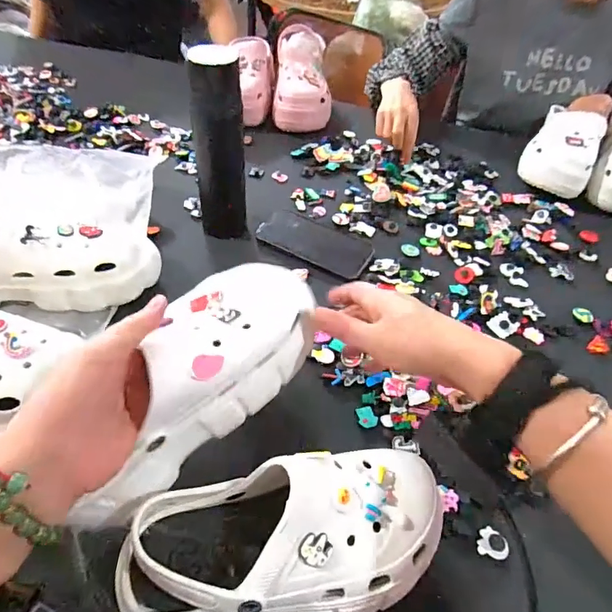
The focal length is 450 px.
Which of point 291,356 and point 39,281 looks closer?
point 291,356

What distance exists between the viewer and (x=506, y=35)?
0.869 m

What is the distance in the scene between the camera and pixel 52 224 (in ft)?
1.664

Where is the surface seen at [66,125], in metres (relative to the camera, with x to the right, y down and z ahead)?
(-0.425, -0.321, 0.799)

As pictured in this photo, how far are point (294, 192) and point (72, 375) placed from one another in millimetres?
537

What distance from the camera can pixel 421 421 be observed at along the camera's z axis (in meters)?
0.463

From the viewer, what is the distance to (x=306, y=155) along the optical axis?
0.802 m

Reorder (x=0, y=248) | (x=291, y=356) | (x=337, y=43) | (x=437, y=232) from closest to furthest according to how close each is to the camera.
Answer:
(x=291, y=356), (x=0, y=248), (x=437, y=232), (x=337, y=43)

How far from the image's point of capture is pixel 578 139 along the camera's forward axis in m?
0.739

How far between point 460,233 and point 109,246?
49.5 cm

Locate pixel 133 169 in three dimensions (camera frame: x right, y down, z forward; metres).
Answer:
(-0.252, -0.199, 0.657)

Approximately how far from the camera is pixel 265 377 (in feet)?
1.157

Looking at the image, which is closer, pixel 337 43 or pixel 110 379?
pixel 110 379

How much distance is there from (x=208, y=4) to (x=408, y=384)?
3.719 ft

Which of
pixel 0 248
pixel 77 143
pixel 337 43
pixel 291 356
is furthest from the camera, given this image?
pixel 337 43

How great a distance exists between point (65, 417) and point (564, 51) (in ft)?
3.332

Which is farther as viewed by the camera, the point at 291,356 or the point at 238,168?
the point at 238,168

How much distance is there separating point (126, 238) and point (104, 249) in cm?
3.4

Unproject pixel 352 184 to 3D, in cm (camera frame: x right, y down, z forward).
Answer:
(7.9, -20.4, 76.0)

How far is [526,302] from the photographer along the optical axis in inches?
23.44

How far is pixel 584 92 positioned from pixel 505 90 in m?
0.144

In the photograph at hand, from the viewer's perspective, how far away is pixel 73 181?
0.610 meters

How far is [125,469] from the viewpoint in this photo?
0.974 feet
